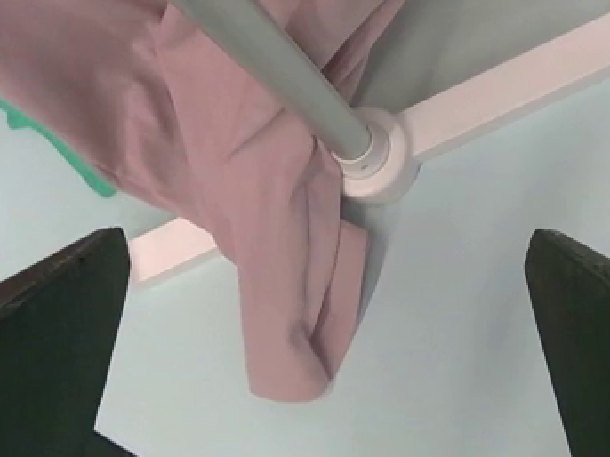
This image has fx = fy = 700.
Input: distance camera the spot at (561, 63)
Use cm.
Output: It's 37.9cm away.
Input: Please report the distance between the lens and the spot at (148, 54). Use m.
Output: I'd say 0.413m.
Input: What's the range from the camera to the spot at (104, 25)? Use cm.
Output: I'd say 38.1cm.
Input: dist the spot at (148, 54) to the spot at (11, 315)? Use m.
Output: It comes to 0.340m.
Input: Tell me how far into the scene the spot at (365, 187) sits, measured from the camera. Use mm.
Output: 400mm or so.
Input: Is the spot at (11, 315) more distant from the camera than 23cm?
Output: nope
